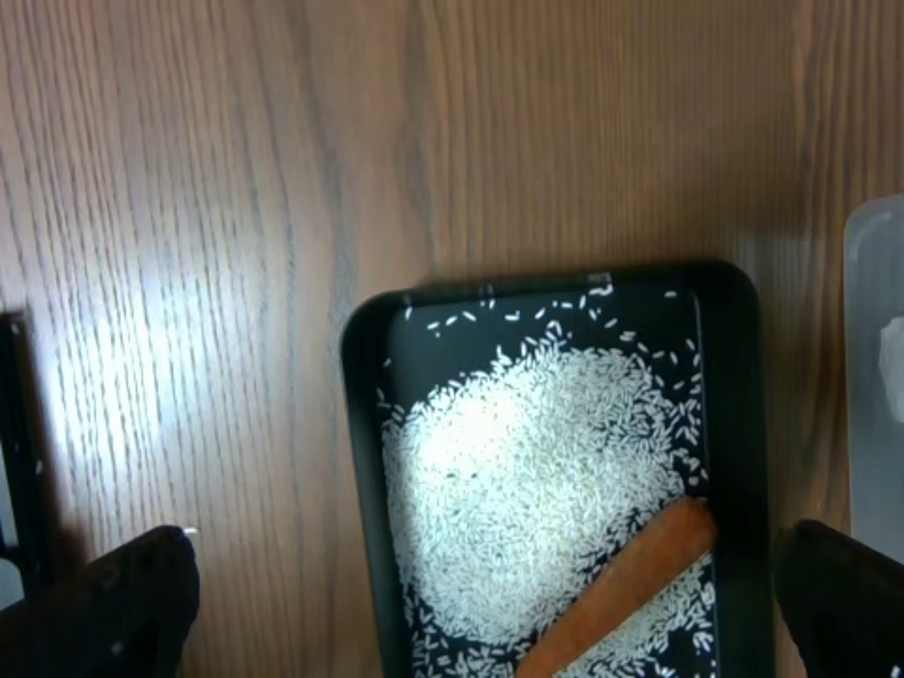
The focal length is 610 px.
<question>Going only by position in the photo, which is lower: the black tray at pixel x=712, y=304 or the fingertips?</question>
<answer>In the photo, the fingertips appear lower than the black tray at pixel x=712, y=304.</answer>
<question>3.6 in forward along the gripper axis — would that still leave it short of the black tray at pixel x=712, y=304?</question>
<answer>Yes.</answer>
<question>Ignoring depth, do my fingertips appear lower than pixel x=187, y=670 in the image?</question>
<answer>No.</answer>
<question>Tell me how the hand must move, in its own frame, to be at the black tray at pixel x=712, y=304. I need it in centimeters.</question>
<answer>Move the gripper 11.5 cm right, 4.5 cm down and 21.0 cm forward.</answer>
